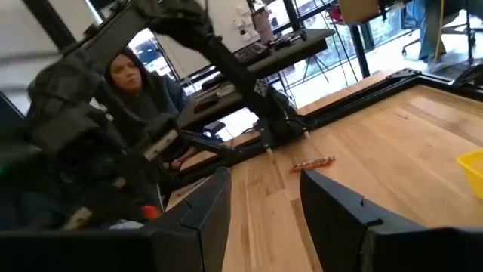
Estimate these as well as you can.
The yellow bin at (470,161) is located 338 mm from the end effector's fingertips.
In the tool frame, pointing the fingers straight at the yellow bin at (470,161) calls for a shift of 273 mm to the right and 82 mm down.
